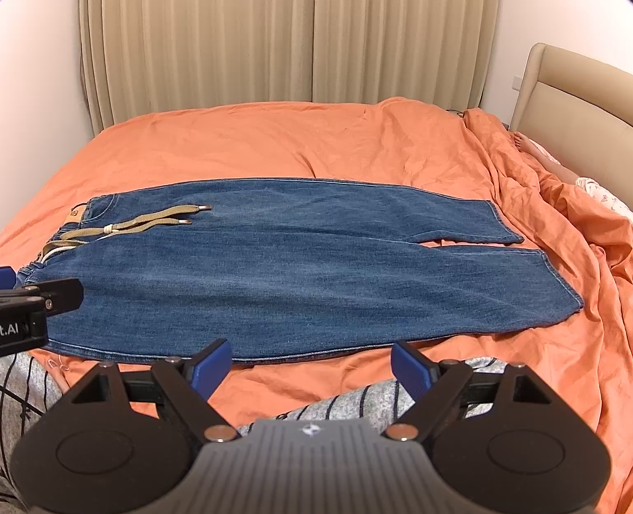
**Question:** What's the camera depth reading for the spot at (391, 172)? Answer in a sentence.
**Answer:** The z-distance from the camera to the spot at (391, 172) is 70.3cm.

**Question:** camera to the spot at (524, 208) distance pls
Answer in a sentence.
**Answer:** The photo places the spot at (524, 208) at a depth of 57.5cm.

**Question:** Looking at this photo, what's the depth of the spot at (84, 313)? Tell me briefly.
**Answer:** The spot at (84, 313) is at a depth of 32.5cm.

